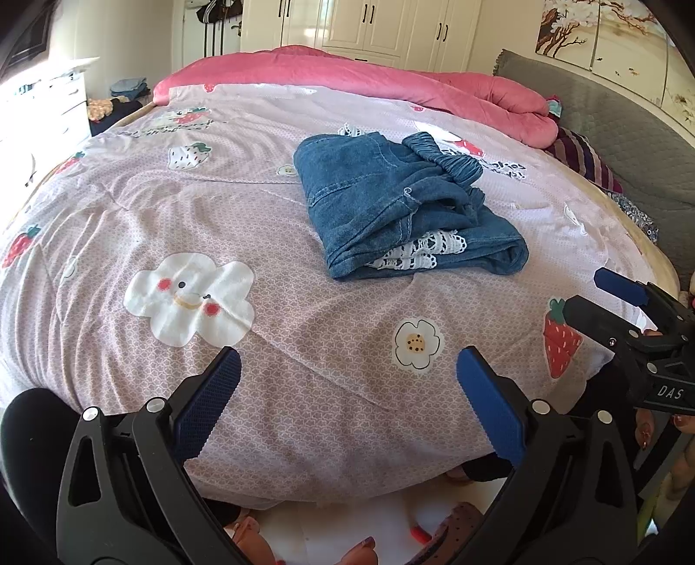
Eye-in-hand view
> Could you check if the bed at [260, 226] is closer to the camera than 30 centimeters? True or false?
true
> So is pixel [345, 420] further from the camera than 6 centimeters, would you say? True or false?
true
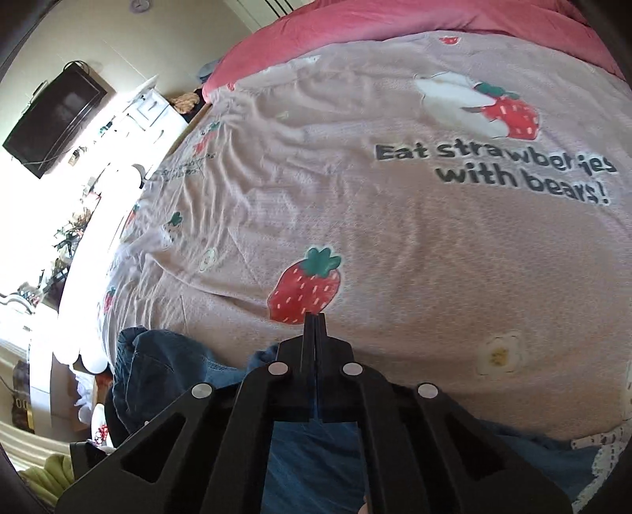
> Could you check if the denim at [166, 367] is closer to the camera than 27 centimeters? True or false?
true
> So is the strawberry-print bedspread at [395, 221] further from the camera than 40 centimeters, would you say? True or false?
false
